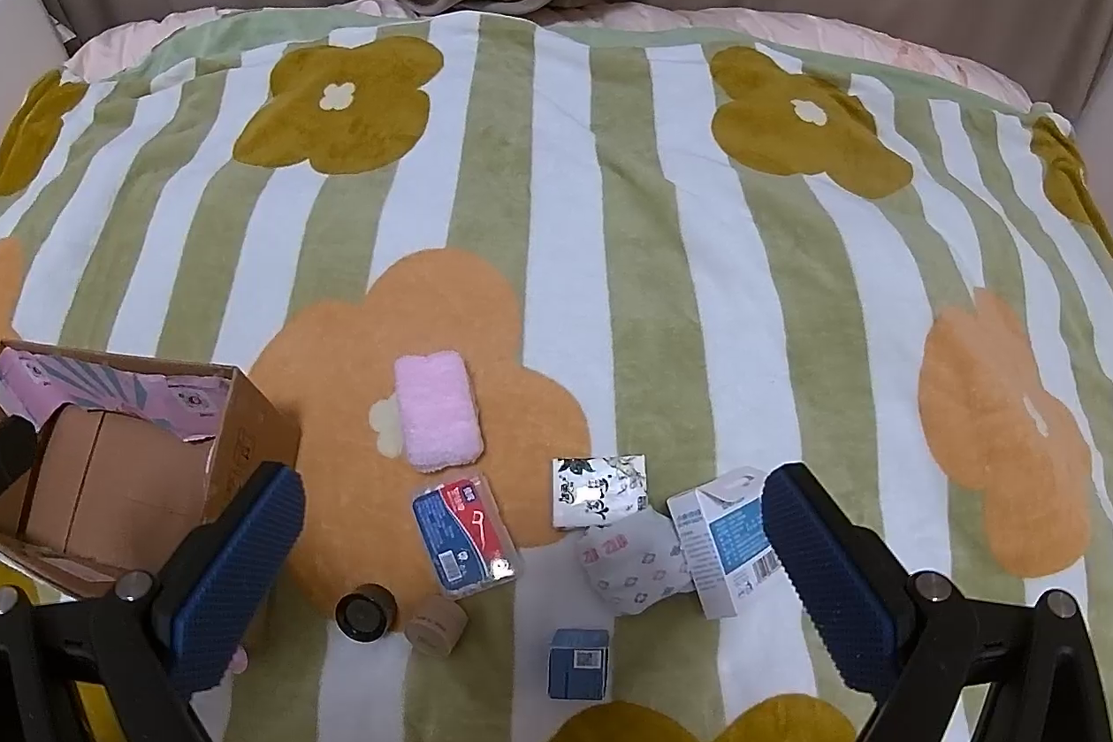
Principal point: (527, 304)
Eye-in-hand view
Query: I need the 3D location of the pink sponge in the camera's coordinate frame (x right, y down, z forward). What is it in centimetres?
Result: -6.6, 7.6, 37.3
